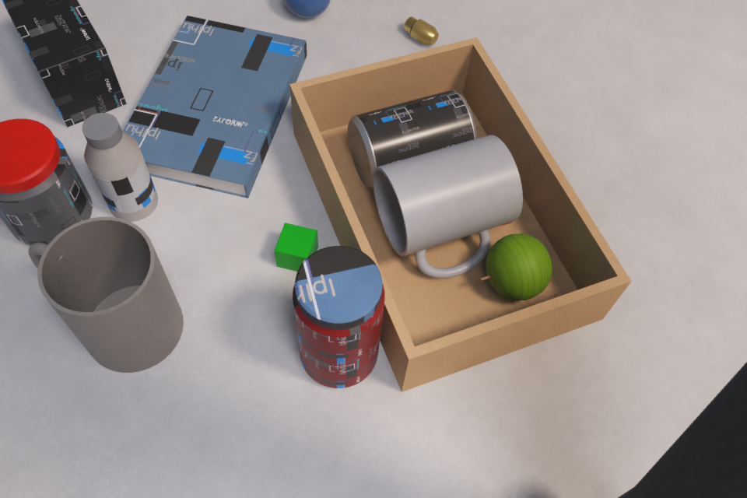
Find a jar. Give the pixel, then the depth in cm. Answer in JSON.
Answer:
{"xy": [338, 315], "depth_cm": 49.5}

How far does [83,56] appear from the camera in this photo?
0.68 m

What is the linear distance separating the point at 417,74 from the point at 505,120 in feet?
0.34

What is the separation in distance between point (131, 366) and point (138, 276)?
3.22 inches

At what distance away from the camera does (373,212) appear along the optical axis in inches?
27.47

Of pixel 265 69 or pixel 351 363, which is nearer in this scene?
pixel 351 363

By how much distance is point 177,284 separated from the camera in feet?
2.14

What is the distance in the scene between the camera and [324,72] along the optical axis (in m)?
0.79

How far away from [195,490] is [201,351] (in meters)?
0.12

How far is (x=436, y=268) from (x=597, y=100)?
29.6cm

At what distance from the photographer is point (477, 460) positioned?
58.2 cm

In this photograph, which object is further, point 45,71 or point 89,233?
point 45,71

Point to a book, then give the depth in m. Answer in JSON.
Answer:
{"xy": [215, 104], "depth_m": 0.733}

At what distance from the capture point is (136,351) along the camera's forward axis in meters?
0.58

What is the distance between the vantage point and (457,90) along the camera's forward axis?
2.540 ft

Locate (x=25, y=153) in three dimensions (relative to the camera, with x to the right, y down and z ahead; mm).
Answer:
(-292, -80, 596)

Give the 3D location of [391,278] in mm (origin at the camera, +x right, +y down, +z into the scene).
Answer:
(17, 27, 661)

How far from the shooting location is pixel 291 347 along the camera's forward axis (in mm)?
625

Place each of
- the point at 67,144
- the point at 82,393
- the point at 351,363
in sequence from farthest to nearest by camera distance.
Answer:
the point at 67,144 > the point at 82,393 > the point at 351,363
